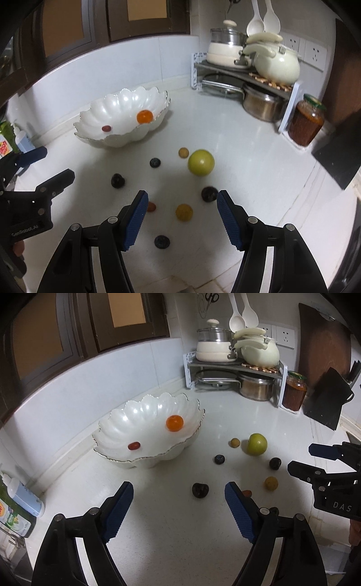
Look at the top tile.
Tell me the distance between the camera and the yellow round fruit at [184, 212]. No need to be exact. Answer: Around 19 centimeters.
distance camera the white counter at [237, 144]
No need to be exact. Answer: Around 32 centimeters.
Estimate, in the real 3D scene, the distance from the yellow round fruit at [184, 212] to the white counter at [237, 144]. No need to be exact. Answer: Around 21 centimeters.
